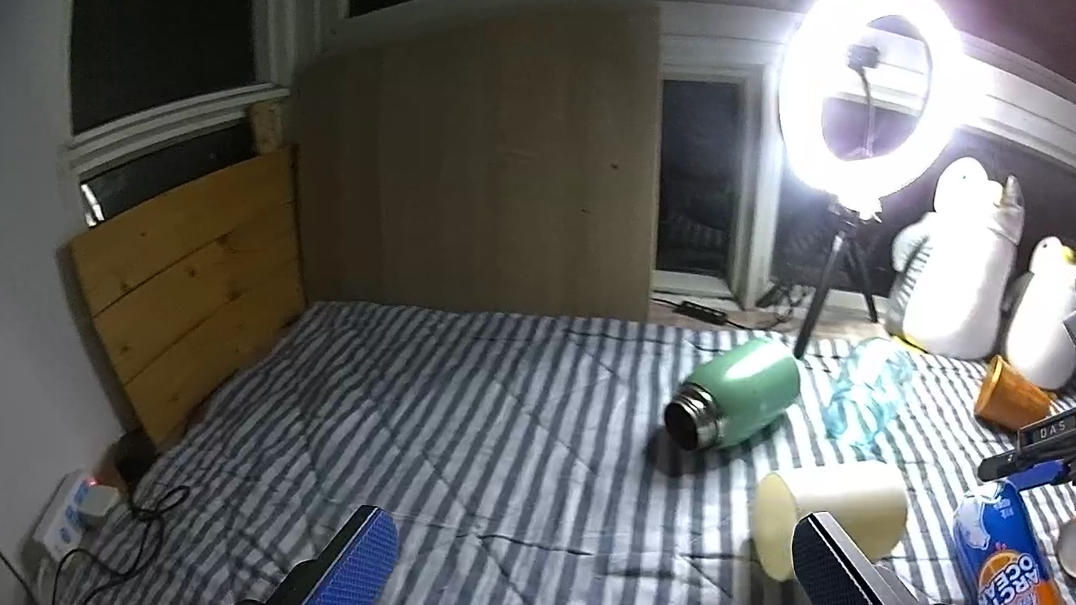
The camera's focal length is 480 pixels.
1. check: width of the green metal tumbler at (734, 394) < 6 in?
yes
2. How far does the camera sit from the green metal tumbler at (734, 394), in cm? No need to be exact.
38 cm or so.
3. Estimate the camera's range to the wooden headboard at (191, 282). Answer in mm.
Somewhere near 466 mm.
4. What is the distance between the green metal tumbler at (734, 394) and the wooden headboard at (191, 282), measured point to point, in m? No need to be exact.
Somewhere around 0.67 m.
